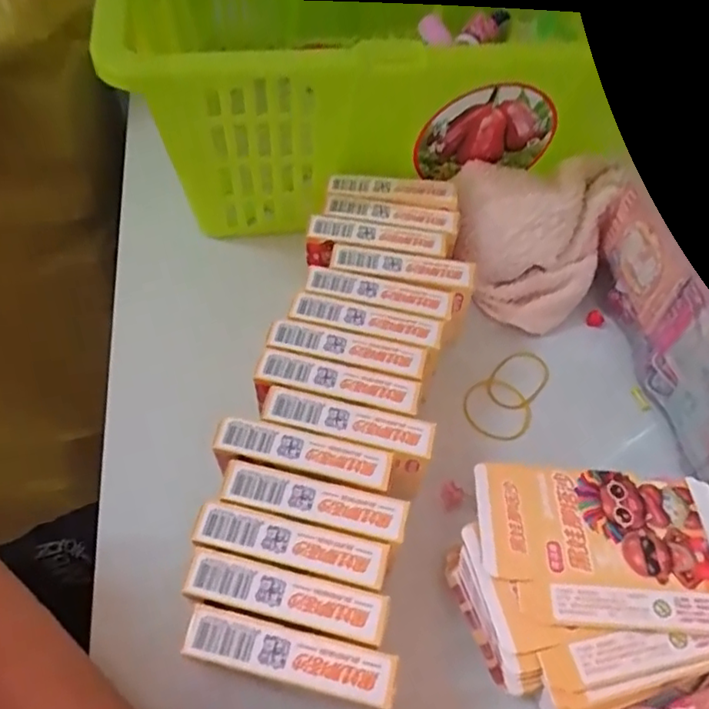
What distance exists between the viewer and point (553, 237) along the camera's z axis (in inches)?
16.23

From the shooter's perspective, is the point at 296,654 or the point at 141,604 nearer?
the point at 296,654

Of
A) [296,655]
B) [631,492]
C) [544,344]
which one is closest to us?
[296,655]

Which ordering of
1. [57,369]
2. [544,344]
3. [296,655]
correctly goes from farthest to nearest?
[57,369]
[544,344]
[296,655]

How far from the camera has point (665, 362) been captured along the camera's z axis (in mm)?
382

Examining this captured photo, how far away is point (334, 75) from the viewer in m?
0.347

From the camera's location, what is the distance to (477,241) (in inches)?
16.44

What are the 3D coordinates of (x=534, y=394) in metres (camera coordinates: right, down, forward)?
(0.119, 0.026, 0.403)

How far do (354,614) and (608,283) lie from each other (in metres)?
0.307

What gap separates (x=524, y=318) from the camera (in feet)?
1.404

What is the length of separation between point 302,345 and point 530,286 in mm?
183

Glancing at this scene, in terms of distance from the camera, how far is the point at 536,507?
0.319 m

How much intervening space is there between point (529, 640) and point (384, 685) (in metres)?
0.076

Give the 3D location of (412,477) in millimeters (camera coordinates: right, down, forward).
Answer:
(32, 67, 334)

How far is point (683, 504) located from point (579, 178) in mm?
225

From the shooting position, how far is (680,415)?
0.377m

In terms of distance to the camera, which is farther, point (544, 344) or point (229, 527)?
point (544, 344)

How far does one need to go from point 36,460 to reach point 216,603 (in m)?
0.589

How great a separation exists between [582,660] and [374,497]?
11.9 cm

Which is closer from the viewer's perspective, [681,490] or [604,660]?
[604,660]

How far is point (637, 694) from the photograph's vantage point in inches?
10.89

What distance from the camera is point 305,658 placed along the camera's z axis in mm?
252

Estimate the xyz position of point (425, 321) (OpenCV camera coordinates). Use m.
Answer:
(0.041, -0.019, 0.350)
